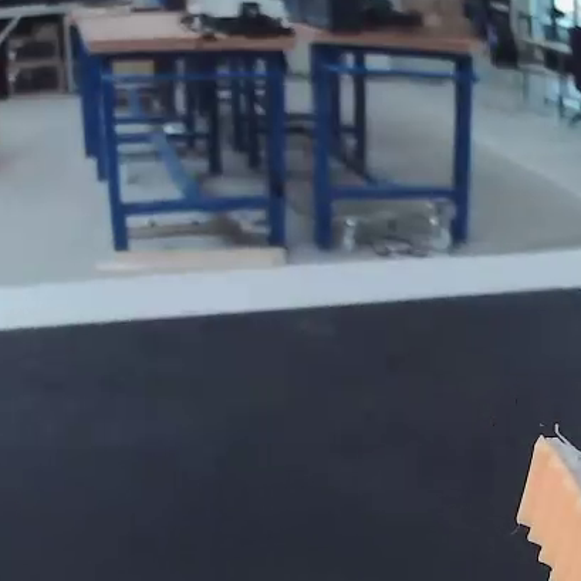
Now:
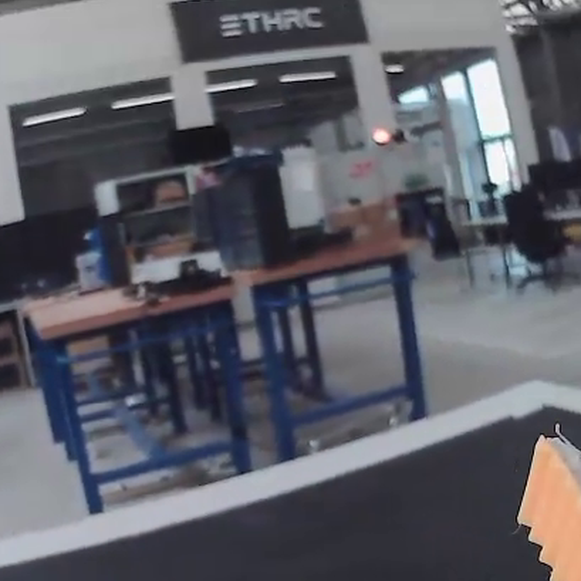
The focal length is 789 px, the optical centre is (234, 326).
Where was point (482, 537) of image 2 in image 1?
[535, 428]
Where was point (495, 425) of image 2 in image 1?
[562, 291]
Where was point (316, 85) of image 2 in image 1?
out of view
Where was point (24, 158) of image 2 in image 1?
out of view
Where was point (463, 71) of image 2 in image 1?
out of view
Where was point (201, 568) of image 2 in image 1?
[233, 376]
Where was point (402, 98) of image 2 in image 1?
out of view
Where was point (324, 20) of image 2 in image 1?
out of view
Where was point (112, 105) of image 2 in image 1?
out of view
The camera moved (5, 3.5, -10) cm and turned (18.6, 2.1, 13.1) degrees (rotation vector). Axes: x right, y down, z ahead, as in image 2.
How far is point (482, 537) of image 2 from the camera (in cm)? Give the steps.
Match in image 1: (535, 428)
Lens distortion: too large to triangulate
Depth by eye ≈ 77.5 cm
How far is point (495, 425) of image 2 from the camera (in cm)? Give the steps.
Match in image 1: (562, 291)
Lens distortion: too large to triangulate
Depth by eye ≈ 114.5 cm
